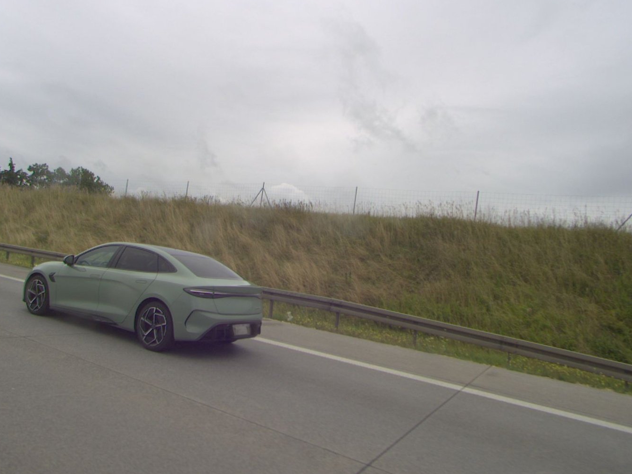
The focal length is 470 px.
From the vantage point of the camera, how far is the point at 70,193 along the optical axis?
1208 inches

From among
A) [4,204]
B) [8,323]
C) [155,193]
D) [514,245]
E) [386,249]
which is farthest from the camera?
[4,204]

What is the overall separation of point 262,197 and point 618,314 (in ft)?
49.6

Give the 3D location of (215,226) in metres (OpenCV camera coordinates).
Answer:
(-4.81, -0.50, 21.91)

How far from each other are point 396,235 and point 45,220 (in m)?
21.2

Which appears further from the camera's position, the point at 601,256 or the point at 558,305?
the point at 601,256

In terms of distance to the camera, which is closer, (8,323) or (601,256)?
(8,323)

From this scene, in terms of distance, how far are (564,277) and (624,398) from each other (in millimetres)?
7103

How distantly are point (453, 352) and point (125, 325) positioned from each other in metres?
7.71

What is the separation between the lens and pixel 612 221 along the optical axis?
16264 mm

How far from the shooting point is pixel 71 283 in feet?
23.9

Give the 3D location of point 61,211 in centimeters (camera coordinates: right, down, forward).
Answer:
(-1593, -159, 2791)

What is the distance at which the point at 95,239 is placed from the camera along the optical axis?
23.8 m

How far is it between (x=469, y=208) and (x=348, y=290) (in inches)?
241

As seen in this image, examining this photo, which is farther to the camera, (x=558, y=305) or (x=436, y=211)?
(x=436, y=211)

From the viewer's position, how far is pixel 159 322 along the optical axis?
20.8ft

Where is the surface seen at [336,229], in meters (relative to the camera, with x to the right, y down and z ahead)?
(0.85, -0.30, 19.89)

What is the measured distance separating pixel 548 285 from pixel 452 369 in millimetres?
7482

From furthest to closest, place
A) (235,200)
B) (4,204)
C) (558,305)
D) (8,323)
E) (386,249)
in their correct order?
(4,204) → (235,200) → (386,249) → (558,305) → (8,323)

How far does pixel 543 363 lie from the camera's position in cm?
965

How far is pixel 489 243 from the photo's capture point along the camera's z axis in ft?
55.4

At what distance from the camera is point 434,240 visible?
17.6m

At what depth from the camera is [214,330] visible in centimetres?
591
